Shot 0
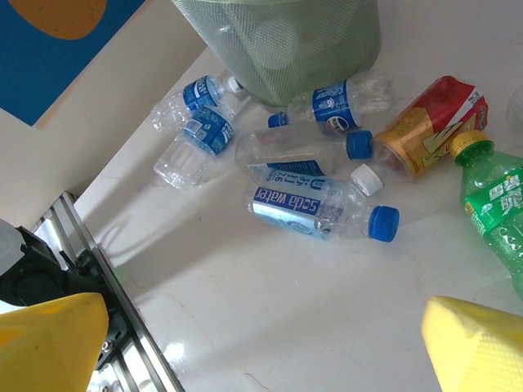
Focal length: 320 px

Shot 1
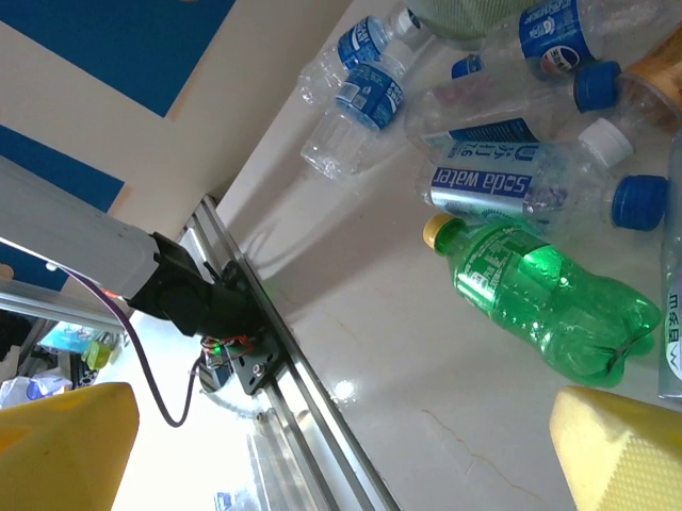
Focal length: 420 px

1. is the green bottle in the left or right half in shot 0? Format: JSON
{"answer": "right"}
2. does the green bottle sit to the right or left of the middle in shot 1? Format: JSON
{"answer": "right"}
